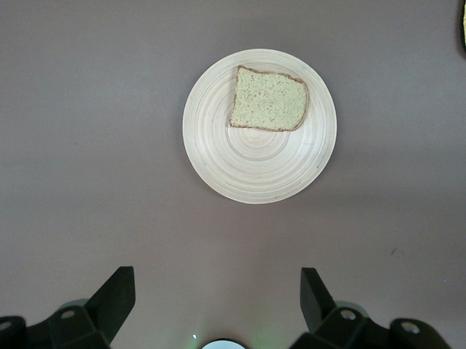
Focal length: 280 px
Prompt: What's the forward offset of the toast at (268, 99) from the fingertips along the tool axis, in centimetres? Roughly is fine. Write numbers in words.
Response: Forty centimetres.

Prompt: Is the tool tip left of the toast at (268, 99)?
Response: Yes.

